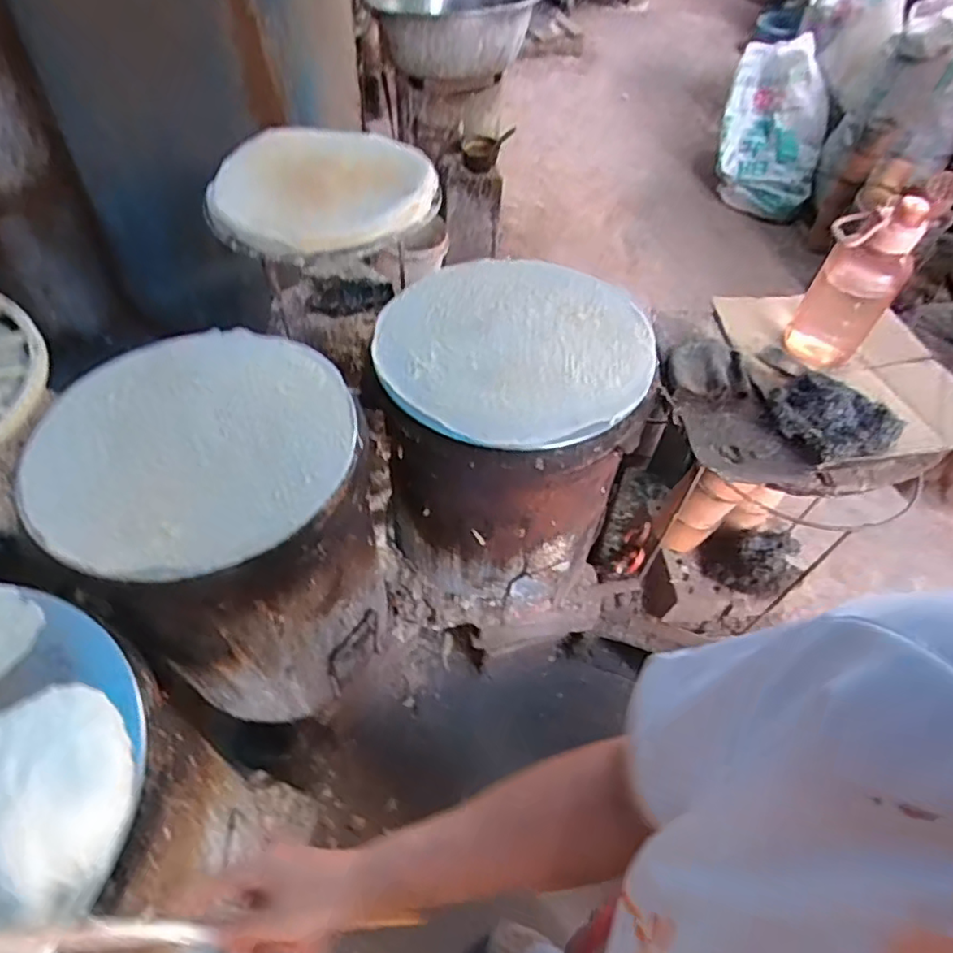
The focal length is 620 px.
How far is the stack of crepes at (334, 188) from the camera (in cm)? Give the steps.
Edges: (204, 196), (437, 196)
Physical span ~ 39.6 cm
Span in pixels = 437 - 204 = 233 px
Depth = focal length * physical span / span in pixels = 620 * 39.6 / 233 = 105.4 cm
